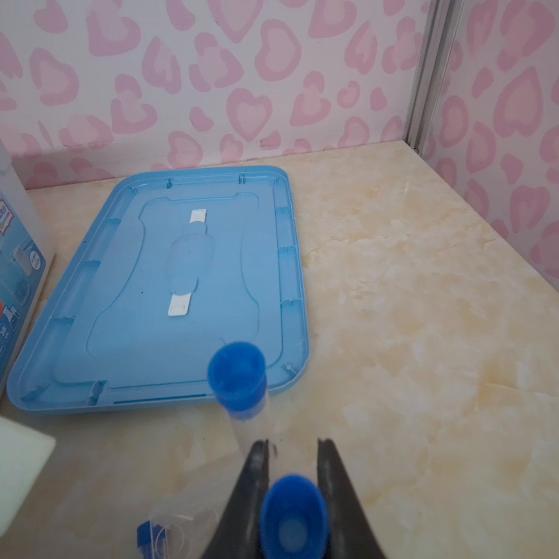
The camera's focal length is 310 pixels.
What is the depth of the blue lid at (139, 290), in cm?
30.6
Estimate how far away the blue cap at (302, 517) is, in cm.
6.4
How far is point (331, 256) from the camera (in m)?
0.36
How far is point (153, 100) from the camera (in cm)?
46.8
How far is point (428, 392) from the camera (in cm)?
25.1
